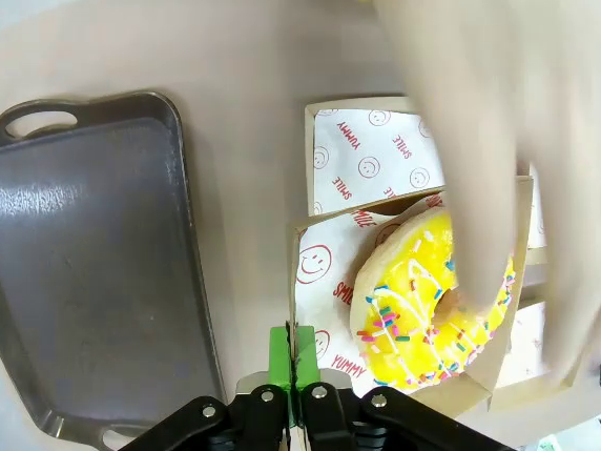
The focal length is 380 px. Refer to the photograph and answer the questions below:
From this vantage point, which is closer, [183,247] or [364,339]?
[364,339]

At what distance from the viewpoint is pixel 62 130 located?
28.9 centimetres

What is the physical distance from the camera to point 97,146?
29.6cm

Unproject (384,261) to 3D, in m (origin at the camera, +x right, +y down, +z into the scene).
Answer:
(0.032, 0.014, 0.144)

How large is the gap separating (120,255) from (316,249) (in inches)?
9.80

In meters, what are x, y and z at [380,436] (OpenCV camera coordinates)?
(0.022, 0.058, 0.091)

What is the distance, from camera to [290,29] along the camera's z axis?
27.7 centimetres

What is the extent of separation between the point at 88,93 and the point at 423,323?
0.32 m

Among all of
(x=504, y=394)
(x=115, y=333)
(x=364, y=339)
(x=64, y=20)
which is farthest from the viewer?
(x=504, y=394)

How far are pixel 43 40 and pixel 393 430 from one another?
0.39 metres

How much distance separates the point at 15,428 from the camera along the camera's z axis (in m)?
0.40

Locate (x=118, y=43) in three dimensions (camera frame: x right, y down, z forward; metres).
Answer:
(-0.155, -0.157, 0.274)

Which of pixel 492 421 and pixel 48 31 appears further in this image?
pixel 492 421

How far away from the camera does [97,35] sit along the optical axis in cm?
27.0

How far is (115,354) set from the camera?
1.163ft

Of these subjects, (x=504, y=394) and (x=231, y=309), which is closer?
(x=231, y=309)

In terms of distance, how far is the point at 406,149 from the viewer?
0.999ft

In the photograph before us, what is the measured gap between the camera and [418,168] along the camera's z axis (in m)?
0.31

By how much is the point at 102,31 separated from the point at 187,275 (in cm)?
23.5

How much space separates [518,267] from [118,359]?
1.236 ft

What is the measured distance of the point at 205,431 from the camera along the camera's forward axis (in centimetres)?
8.5

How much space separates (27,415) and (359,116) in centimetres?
57.5

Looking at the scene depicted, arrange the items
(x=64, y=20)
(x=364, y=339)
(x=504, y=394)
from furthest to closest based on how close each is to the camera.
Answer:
(x=504, y=394), (x=64, y=20), (x=364, y=339)
